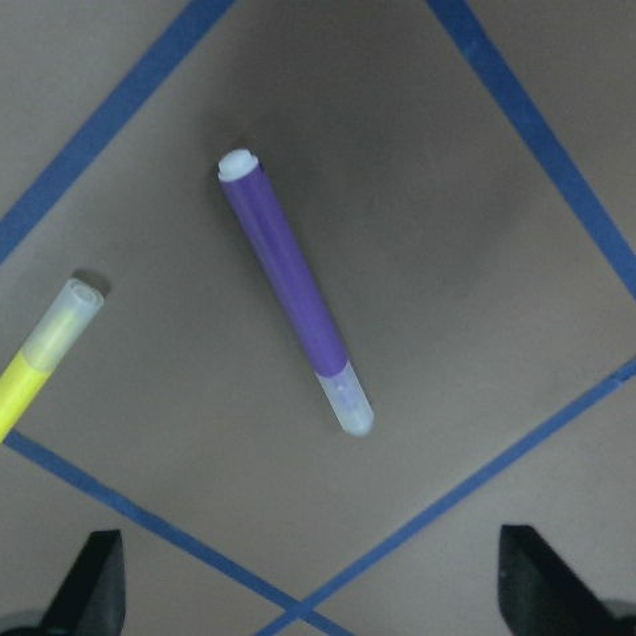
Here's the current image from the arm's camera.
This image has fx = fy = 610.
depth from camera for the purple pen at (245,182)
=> 21.2 centimetres.
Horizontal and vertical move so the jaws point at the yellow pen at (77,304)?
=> 8.0 centimetres to the left, 5.6 centimetres up.
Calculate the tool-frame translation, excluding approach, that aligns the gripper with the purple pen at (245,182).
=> 1.8 centimetres to the left, 9.9 centimetres up.
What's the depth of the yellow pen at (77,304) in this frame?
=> 22.7 centimetres.
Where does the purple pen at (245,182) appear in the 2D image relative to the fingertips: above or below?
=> Above.
